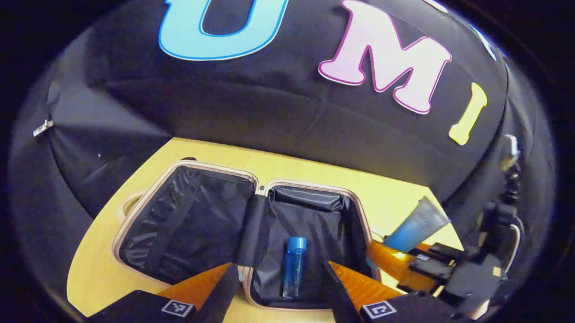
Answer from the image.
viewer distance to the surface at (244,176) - 403 mm
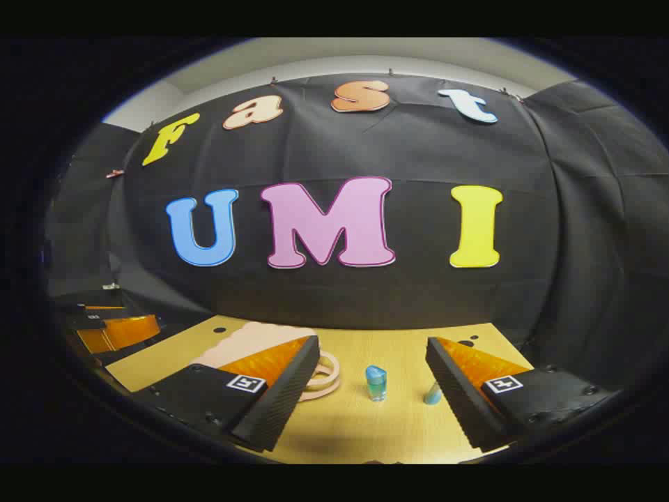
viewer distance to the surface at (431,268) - 583 mm
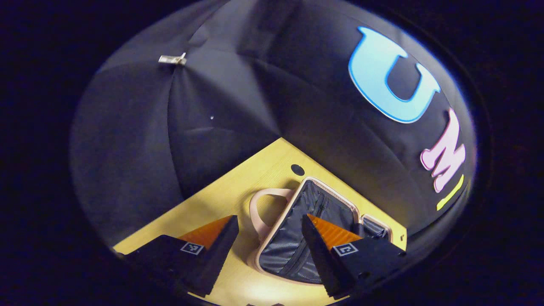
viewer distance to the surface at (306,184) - 329 mm
